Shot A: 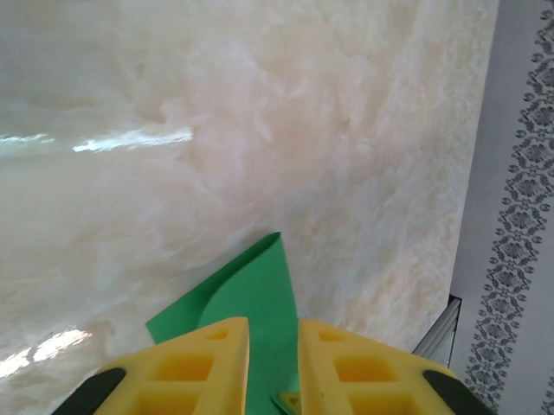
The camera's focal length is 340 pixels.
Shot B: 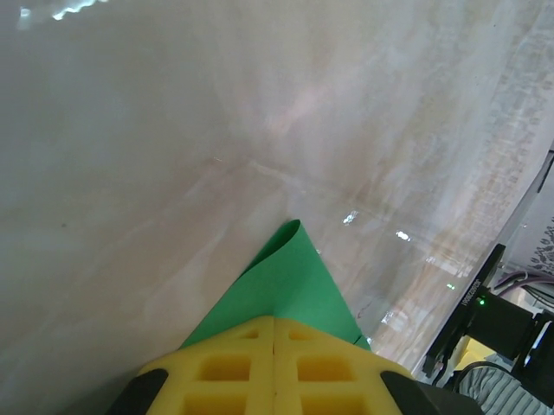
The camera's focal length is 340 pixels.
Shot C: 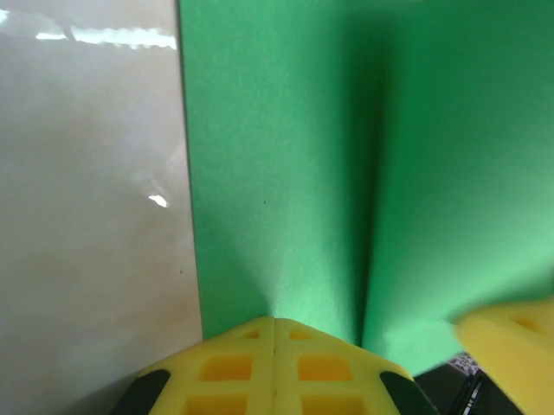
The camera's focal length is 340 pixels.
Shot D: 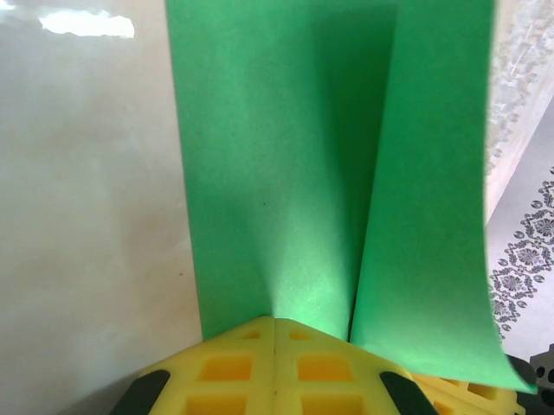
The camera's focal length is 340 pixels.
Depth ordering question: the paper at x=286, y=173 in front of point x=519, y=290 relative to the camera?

Yes

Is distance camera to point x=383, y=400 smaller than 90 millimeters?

Yes

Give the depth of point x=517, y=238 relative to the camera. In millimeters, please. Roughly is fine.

I'd say 578 millimeters.

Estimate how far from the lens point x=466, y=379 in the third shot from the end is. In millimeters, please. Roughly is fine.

I'd estimate 385 millimeters.

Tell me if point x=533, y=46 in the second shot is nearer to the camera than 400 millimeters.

Yes

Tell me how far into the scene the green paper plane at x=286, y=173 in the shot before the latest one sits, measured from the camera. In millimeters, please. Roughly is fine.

Its depth is about 70 millimeters.

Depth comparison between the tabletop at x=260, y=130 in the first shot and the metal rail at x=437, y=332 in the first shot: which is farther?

It's the metal rail.

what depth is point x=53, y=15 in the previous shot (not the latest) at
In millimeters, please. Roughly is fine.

Somewhere near 33 millimeters.

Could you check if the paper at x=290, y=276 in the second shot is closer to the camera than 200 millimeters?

Yes

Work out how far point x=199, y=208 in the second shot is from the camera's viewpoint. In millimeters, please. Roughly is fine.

The camera is 60 millimeters from point x=199, y=208 in the second shot.

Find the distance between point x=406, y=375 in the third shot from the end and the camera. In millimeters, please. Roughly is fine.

Roughly 64 millimeters.

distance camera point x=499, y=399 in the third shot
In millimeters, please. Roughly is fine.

Point x=499, y=399 in the third shot sits about 324 millimeters away.

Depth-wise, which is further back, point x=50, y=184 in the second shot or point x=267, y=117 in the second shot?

It would be point x=267, y=117 in the second shot.

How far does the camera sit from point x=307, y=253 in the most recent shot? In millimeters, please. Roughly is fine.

Roughly 95 millimeters.

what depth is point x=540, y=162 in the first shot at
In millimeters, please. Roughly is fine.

I'd estimate 557 millimeters.

